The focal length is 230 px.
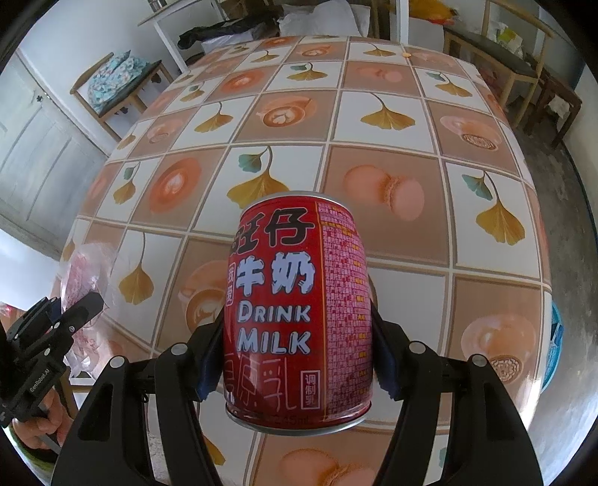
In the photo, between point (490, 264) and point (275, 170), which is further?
point (275, 170)

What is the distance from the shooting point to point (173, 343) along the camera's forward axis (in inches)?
5.46

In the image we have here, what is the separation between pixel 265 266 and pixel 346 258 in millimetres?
29

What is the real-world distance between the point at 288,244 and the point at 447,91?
11.40 inches

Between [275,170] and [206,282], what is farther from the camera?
[275,170]

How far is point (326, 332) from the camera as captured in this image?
0.226 ft

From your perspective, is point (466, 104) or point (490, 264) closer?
point (490, 264)

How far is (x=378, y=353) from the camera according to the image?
0.077 m

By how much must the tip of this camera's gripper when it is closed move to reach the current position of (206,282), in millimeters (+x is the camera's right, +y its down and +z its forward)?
(-64, -12, 23)

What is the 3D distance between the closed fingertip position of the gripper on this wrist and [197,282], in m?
0.077

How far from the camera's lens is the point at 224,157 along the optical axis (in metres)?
0.200

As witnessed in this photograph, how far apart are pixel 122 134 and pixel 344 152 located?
155.1 centimetres

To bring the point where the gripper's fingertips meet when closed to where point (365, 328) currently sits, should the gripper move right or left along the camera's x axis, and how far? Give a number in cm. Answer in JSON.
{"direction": "right", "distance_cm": 2.4}

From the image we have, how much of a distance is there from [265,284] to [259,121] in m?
0.201

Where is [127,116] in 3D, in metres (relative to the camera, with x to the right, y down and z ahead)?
(-0.984, -0.762, 0.902)

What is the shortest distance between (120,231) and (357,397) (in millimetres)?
260

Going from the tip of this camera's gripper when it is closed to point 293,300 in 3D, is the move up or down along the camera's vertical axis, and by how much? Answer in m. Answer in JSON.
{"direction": "up", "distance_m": 0.020}

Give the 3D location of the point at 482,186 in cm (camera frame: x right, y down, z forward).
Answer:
(15.1, -5.0, 13.6)

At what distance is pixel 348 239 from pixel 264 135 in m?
0.161

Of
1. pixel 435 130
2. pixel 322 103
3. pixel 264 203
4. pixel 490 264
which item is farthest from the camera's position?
pixel 322 103

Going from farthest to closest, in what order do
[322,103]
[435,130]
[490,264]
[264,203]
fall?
[322,103]
[435,130]
[490,264]
[264,203]

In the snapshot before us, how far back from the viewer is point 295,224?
84 millimetres

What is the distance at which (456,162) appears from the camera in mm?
149

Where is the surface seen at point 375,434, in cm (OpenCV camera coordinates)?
(4.5, 10.6, 9.3)

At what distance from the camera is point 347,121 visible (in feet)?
0.615

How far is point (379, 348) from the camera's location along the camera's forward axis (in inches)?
3.05

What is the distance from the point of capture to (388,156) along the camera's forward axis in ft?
0.537
